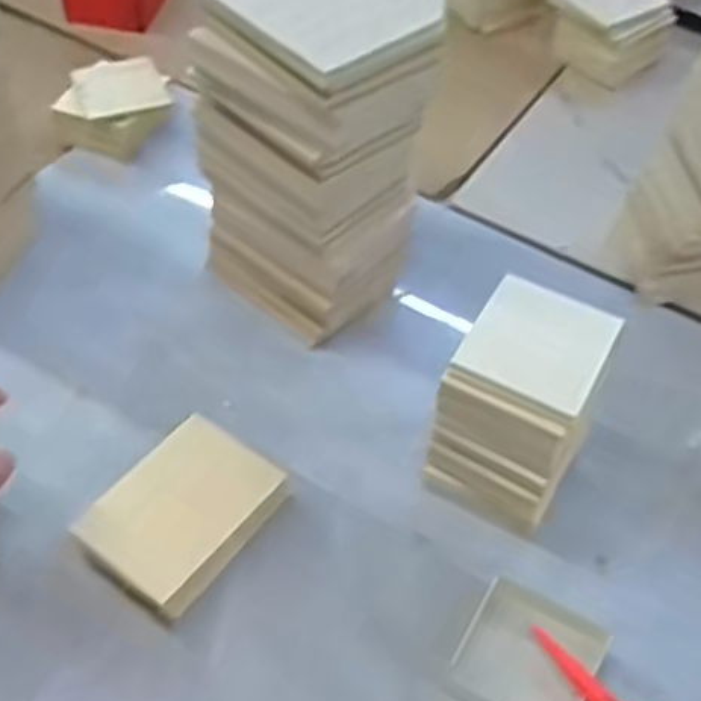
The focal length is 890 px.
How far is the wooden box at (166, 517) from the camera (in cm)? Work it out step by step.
Endpoints: (241, 441), (118, 582)
Real size ≈ 11.2 cm
Apparent size = √((241 - 118)² + (582 - 441)²) = 187 px
Depth = focal length · real size / apparent size = 890 · 11.2 / 187 = 53.3 cm
